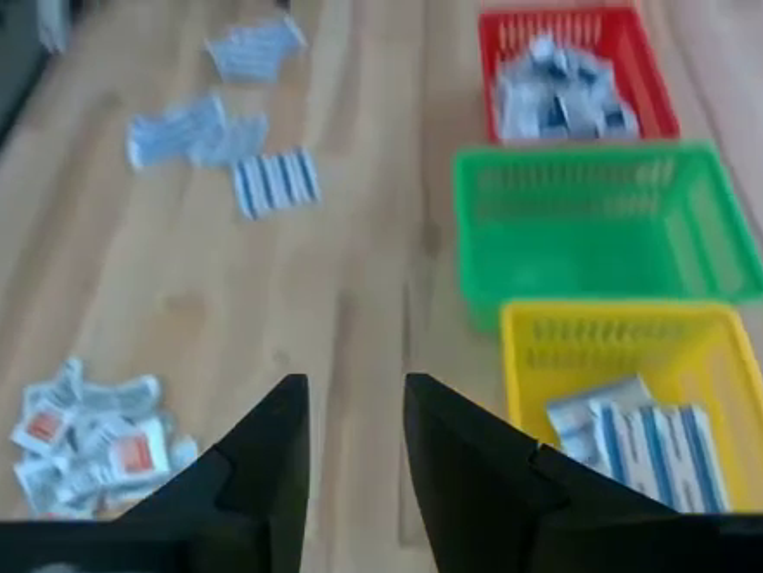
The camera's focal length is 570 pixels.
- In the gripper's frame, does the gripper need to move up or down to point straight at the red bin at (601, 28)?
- up
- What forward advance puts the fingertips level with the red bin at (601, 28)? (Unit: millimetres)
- 380 mm
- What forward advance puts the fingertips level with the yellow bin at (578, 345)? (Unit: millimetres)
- 184 mm
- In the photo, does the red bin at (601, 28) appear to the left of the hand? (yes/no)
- no
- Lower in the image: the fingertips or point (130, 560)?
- point (130, 560)
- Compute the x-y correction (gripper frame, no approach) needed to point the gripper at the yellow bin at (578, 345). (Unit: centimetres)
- right 13.2 cm, down 7.1 cm
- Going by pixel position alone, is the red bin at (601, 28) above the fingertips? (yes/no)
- yes
